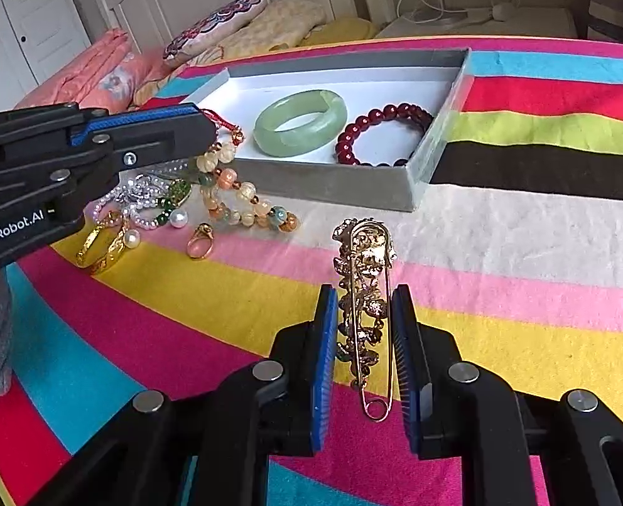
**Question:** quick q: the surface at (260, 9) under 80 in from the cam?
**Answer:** yes

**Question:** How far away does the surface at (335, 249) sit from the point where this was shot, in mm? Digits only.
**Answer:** 210

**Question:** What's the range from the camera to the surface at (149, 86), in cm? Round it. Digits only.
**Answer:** 110

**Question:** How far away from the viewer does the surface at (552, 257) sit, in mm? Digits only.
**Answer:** 158

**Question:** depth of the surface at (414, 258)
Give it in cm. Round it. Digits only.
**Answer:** 19

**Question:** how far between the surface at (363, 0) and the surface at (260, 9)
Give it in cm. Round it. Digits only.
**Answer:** 33

